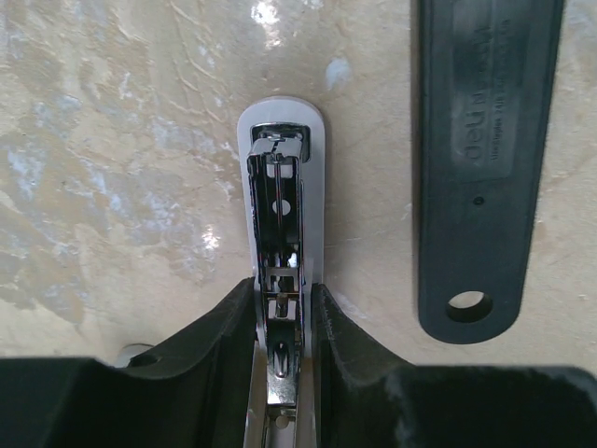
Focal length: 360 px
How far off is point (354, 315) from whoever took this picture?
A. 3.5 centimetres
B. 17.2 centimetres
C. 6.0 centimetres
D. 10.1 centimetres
B. 17.2 centimetres
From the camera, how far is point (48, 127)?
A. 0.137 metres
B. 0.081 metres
A. 0.137 metres
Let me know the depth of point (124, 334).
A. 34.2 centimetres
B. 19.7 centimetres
B. 19.7 centimetres
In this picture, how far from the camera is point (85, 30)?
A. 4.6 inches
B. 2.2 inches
A. 4.6 inches
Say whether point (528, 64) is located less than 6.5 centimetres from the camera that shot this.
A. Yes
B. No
B. No
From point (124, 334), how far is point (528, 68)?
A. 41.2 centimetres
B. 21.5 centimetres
B. 21.5 centimetres
